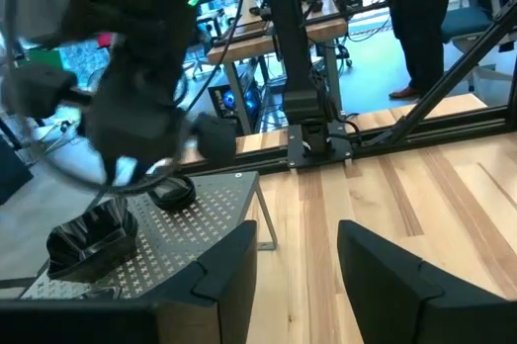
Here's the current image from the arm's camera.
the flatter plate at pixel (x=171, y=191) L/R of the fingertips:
left
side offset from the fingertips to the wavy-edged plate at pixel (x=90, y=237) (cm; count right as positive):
-21
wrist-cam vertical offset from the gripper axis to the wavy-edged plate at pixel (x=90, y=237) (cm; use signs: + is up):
-12
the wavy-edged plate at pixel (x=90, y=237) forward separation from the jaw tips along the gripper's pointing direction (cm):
21
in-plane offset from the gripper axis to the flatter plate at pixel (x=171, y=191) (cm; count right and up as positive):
[-13, -9]
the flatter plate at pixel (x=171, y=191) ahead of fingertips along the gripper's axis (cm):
26
